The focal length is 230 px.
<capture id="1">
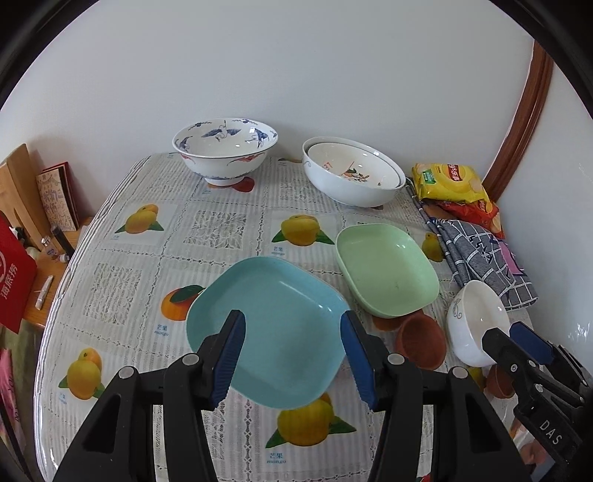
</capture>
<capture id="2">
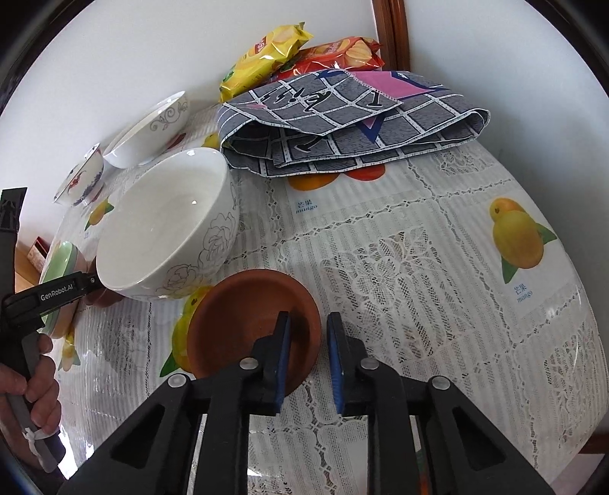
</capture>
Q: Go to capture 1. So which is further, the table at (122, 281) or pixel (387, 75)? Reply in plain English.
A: Pixel (387, 75), I'd say.
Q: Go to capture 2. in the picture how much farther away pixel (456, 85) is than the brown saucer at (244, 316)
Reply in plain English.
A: Pixel (456, 85) is farther by 14.2 cm.
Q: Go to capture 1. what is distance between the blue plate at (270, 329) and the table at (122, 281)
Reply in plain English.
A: I'd say 19.6 cm.
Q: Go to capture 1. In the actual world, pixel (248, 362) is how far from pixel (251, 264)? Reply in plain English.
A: About 10.5 cm apart.
